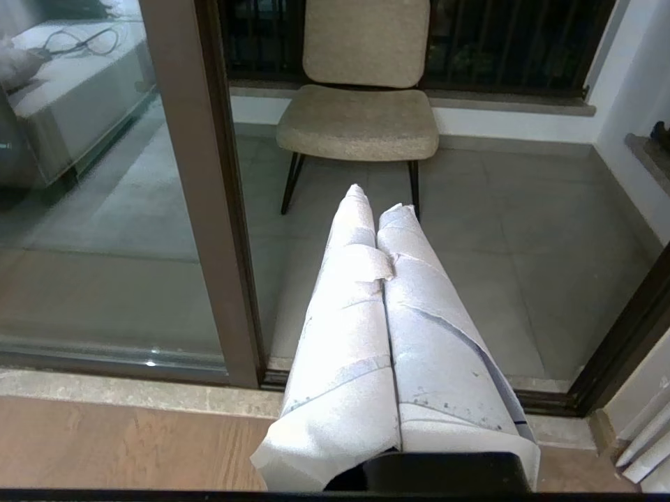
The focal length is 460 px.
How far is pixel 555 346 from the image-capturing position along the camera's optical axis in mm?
1576

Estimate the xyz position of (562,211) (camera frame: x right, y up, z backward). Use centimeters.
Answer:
(104.8, 17.9, -209.8)

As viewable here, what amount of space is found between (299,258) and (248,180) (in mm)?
585

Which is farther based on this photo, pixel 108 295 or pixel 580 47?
pixel 580 47

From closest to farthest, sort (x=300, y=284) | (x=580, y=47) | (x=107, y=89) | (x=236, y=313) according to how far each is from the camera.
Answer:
1. (x=107, y=89)
2. (x=236, y=313)
3. (x=300, y=284)
4. (x=580, y=47)

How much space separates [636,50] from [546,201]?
2.729 feet

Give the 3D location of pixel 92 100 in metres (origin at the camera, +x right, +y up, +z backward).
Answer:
(-0.448, 0.277, -0.841)

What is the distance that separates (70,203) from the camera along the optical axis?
3.335 feet

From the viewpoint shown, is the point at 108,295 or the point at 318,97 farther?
the point at 318,97

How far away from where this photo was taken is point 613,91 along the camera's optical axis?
89.79 inches

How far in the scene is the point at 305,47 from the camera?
2101 millimetres

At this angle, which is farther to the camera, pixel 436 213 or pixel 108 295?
pixel 436 213

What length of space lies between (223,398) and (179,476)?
24.5 centimetres

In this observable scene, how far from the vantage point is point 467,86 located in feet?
7.868

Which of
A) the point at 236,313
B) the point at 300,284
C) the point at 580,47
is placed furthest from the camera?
the point at 580,47

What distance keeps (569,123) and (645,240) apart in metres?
0.800

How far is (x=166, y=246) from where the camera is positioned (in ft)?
3.527

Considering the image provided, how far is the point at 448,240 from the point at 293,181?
75.6 centimetres

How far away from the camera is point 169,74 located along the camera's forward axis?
75.8 cm

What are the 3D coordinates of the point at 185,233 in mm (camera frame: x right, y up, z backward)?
(-339, 37, -1038)

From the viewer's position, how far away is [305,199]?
7.061 ft

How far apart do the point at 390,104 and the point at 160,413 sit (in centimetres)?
153.0

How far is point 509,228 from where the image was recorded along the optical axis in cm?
201.8
